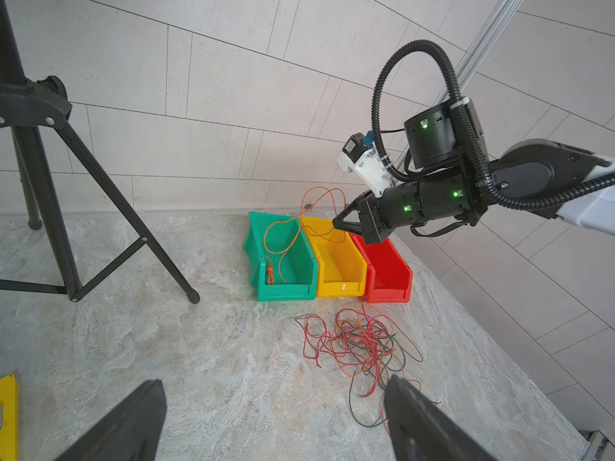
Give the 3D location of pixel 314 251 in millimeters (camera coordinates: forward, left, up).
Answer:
(542, -10, -42)

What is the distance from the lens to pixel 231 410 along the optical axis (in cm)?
34.0

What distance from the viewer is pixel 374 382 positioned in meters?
0.465

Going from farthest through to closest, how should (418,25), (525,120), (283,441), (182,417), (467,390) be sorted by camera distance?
1. (525,120)
2. (418,25)
3. (467,390)
4. (283,441)
5. (182,417)

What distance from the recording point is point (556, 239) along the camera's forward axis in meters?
0.642

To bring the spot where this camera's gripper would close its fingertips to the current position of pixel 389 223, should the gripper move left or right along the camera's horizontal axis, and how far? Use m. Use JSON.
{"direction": "right", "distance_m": 0.132}

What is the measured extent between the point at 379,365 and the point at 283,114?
20.76 inches

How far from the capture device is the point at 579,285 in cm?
61.8

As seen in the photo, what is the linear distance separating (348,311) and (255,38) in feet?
1.715

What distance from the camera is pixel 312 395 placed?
40.1 centimetres

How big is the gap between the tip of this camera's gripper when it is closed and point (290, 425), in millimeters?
337

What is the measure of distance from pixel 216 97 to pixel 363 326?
51.8 cm

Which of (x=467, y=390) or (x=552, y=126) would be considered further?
(x=552, y=126)

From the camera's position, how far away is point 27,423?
0.791 ft

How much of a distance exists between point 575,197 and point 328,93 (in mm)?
467

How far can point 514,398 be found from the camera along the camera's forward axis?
57.7 cm

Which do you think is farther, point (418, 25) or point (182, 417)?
point (418, 25)

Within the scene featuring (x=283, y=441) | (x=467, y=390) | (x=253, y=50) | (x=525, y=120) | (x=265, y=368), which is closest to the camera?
(x=283, y=441)

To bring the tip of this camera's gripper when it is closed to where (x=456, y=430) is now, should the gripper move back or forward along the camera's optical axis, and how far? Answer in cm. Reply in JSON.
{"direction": "back", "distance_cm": 2.4}

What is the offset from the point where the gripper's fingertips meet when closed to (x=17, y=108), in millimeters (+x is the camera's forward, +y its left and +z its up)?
(93, 224, 149)

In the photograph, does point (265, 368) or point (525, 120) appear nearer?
point (265, 368)

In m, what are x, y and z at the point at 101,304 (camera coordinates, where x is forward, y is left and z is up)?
(0.359, 0.320, -0.107)

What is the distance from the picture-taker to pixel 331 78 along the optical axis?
0.590 m

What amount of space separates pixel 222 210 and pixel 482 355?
0.686 meters

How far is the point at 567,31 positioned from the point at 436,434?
33.63 inches

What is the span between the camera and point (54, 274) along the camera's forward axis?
0.359 metres

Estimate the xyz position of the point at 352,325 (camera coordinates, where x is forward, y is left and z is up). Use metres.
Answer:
(0.536, -0.088, -0.184)
